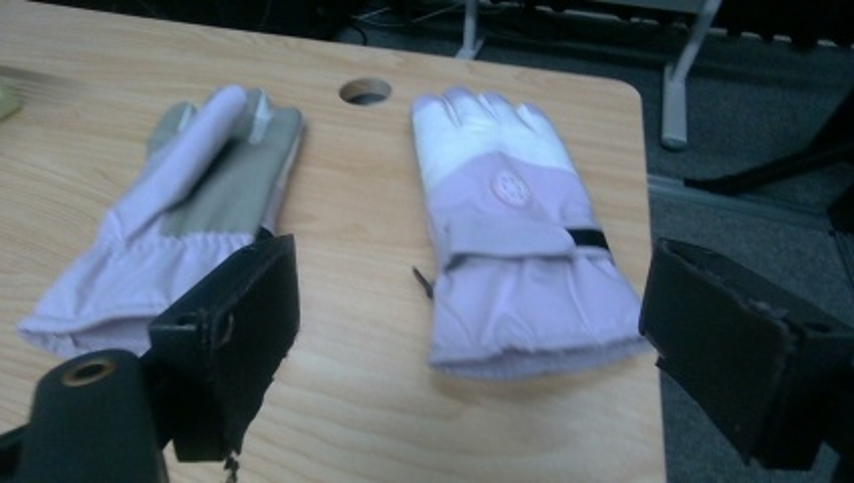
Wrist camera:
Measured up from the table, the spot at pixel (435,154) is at 3.1 cm.
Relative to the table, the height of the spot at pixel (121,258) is 2.9 cm.
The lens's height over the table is 22.1 cm.
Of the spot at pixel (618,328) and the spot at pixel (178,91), the spot at pixel (618,328) is higher.
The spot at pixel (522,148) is 3.5 cm above the table.
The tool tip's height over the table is 13.2 cm.
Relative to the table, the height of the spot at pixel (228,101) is 5.7 cm.
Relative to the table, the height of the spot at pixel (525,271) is 3.6 cm.
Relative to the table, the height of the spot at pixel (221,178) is 1.9 cm.
